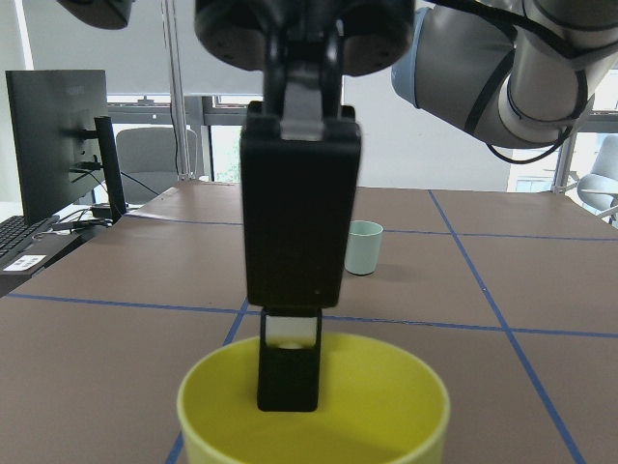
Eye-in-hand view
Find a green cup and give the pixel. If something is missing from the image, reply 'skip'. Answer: 363,247
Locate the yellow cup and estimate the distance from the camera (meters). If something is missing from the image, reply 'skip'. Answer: 319,410, 0.19 m
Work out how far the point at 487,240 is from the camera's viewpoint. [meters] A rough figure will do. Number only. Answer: 1.00
